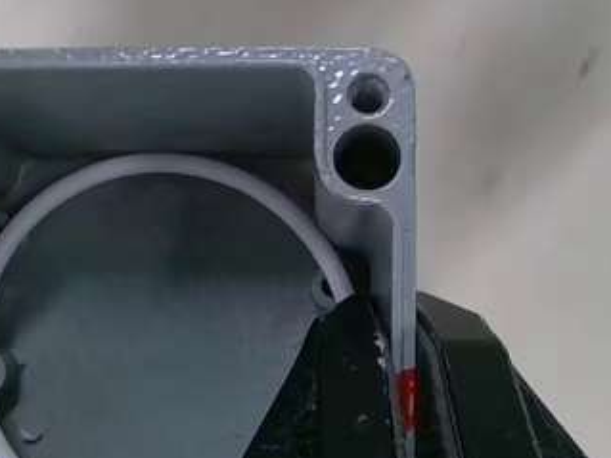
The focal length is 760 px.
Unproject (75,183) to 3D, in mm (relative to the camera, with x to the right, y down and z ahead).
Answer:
(-34, -7, 109)

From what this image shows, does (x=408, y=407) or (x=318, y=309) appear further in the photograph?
(x=318, y=309)

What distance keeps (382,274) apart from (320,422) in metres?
0.024

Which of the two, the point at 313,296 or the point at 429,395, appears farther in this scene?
the point at 313,296

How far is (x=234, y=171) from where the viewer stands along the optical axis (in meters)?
0.107

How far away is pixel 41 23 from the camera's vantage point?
156 millimetres

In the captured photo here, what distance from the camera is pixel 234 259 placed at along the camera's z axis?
11.2 cm

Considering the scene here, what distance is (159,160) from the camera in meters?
0.109

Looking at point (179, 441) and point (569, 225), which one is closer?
point (179, 441)

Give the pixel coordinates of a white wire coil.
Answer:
[127,376]

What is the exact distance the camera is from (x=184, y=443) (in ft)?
0.360

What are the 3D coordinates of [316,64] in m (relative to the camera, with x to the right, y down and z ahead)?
(0.001, -0.018, 0.082)

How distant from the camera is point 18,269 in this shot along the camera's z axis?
11.3cm

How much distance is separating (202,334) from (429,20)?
0.079 m

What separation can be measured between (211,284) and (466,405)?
0.051 metres

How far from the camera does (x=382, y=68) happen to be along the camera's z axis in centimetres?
8.1

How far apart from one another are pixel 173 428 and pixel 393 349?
45mm

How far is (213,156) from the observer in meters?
0.112
